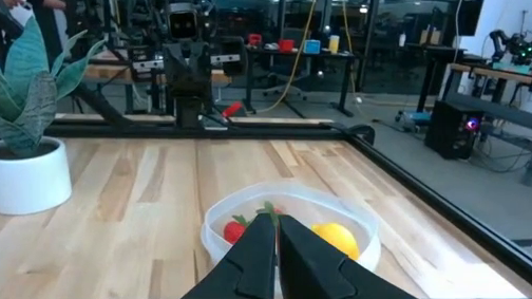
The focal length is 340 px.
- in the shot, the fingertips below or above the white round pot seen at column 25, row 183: Below.
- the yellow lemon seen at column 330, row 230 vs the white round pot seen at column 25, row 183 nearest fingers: The yellow lemon.
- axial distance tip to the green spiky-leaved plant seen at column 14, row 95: 0.327 metres.
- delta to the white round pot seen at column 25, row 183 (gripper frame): Left: 0.287 metres, down: 0.105 metres and forward: 0.289 metres.
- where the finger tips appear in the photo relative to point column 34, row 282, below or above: Above.
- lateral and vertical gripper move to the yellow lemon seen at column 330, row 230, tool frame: Right: 0.073 metres and down: 0.131 metres.
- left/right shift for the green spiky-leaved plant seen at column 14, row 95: Left: 0.302 metres.
